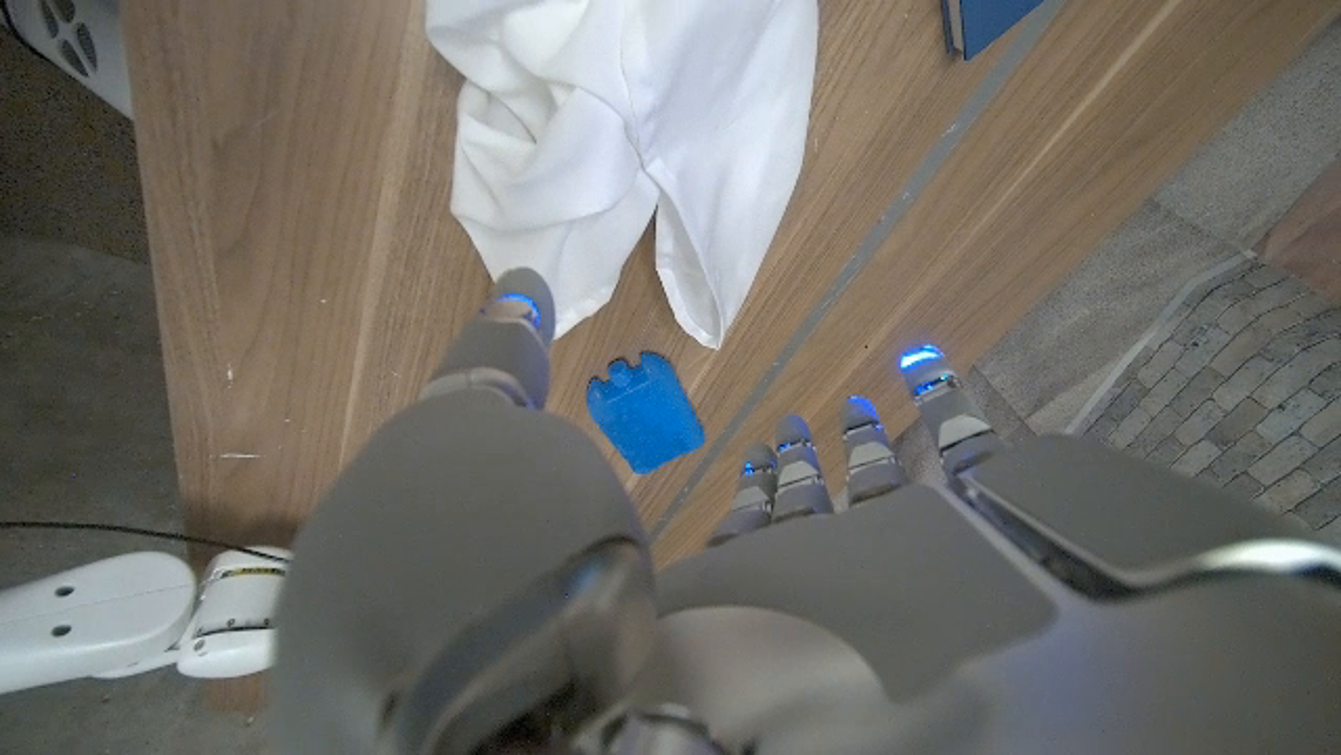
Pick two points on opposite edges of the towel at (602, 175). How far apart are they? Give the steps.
Real span ≈ 22.3 cm
Opposite edges: (453, 175), (797, 175)
Span in pixels = 797 - 453 = 344 px
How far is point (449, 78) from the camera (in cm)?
25.9
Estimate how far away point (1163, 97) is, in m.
0.390
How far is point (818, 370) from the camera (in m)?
0.503
